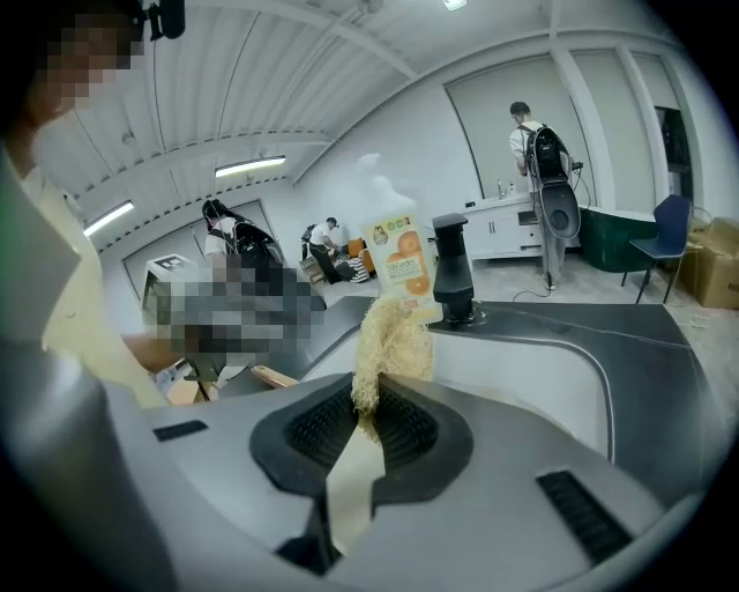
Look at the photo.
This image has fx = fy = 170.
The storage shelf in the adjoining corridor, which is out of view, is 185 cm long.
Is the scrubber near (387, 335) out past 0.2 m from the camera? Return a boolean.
False

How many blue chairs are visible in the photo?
One

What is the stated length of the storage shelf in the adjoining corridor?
The storage shelf is stated to be 185 cm long.

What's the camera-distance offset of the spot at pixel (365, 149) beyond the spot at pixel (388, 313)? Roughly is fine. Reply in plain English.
Just about 2.4 m.

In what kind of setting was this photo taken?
A large indoor room with white walls

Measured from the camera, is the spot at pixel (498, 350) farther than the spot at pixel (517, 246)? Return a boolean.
False

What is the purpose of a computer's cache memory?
Cache memory stores frequently used data so that the processor can access it quickly.

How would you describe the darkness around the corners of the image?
Heavy vignetting from a wide-angle lens

